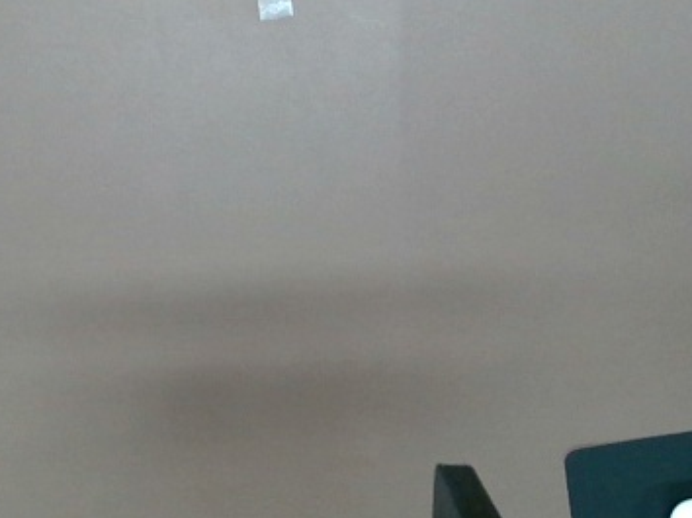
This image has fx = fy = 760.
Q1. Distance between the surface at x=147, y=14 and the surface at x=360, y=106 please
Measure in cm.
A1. 16.9 cm

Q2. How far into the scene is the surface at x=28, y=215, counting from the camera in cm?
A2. 54.5 cm

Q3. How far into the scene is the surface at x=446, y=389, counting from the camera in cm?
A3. 59.6 cm

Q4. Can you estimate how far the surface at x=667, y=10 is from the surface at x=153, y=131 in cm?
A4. 38.3 cm

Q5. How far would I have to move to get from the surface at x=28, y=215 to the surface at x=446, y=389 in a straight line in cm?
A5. 34.2 cm

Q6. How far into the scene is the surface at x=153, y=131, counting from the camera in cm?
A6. 54.2 cm

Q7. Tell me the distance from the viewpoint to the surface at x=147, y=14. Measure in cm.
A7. 52.6 cm

